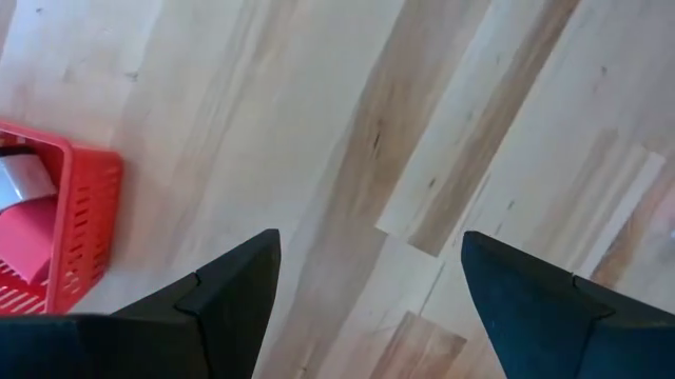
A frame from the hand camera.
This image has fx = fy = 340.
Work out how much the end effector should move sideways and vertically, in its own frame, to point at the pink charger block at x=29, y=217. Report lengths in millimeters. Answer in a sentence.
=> Aligning the claw with the pink charger block at x=29, y=217 in the tool frame takes 198 millimeters left and 29 millimeters down.
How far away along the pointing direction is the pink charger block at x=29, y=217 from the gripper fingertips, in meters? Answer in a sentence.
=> The axial distance from the jaws to the pink charger block at x=29, y=217 is 0.089 meters.
